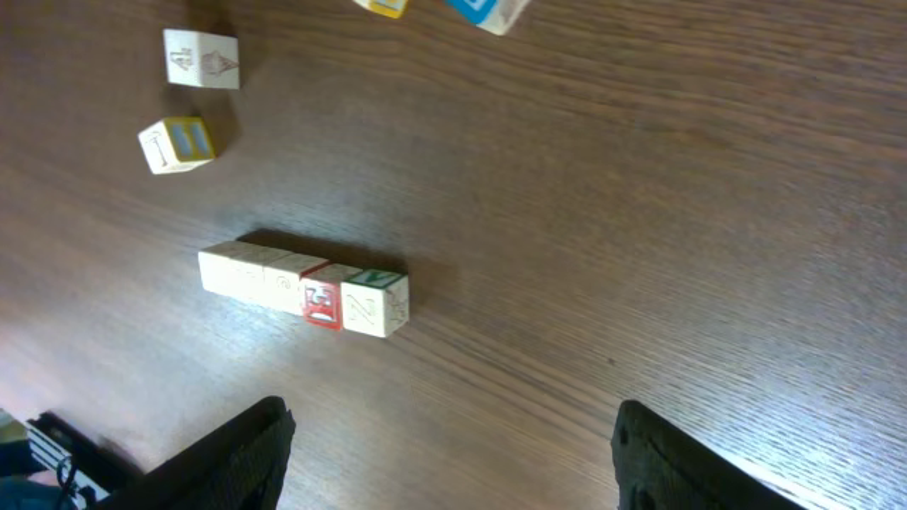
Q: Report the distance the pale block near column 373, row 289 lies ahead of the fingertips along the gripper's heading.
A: 156 mm
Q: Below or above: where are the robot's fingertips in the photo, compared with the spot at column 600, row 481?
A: above
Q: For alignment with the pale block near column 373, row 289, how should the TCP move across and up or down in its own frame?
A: left: 44 mm, then down: 55 mm
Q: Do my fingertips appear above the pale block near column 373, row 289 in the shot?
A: no
